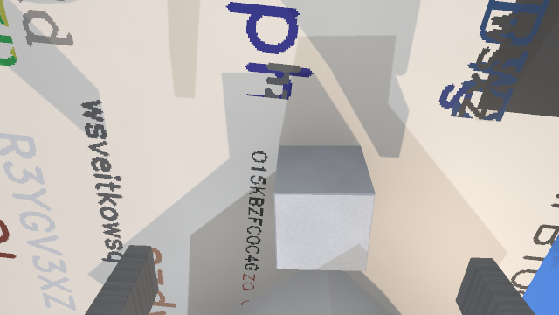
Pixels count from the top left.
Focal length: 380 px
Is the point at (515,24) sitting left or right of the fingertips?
Right.

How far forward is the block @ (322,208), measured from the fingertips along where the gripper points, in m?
Approx. 0.007 meters.

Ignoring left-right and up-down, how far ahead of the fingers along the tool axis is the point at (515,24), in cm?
Approx. 3.7 centimeters.

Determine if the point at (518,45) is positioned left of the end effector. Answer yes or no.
No.

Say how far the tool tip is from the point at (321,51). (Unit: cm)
Approx. 7.2 centimeters.

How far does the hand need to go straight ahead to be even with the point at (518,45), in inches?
Approx. 1.5 inches.

